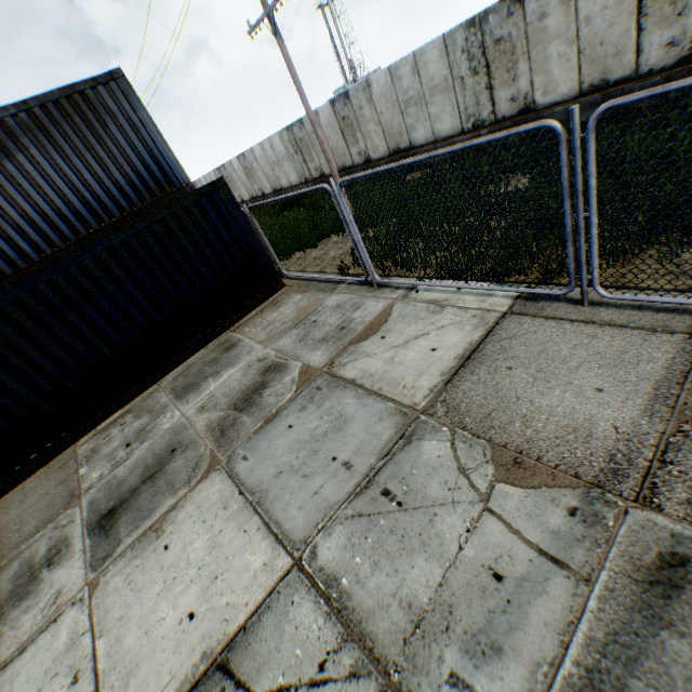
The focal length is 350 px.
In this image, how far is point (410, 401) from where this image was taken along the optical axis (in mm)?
4250

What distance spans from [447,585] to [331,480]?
155 centimetres

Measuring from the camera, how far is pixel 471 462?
3307 millimetres

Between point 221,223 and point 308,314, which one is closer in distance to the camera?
point 308,314

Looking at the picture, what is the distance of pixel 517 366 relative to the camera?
3998mm

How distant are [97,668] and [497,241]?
7.79m

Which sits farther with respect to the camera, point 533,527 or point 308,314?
point 308,314

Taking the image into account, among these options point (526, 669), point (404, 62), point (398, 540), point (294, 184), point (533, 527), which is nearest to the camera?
point (526, 669)

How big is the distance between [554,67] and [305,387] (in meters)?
11.4

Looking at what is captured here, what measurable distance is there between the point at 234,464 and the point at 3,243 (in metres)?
7.97

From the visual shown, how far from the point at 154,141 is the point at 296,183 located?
1294cm

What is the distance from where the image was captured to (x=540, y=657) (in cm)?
213

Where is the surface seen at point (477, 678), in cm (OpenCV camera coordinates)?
(82, 209, 217)

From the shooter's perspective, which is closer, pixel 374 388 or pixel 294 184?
pixel 374 388

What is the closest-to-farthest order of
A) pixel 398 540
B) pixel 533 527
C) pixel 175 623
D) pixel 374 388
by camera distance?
1. pixel 533 527
2. pixel 398 540
3. pixel 175 623
4. pixel 374 388

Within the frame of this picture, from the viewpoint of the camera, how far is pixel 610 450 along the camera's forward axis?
289 centimetres

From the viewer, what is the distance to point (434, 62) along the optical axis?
1162 cm

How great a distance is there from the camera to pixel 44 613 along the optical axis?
4.00 metres

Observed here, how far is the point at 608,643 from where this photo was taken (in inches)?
81.1

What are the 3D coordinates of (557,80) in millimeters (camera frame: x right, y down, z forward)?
(5957, -7480, 9750)

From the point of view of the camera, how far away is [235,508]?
4062 mm

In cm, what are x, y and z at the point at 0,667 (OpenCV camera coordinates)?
(-367, 342, 368)

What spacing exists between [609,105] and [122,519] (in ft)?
23.5
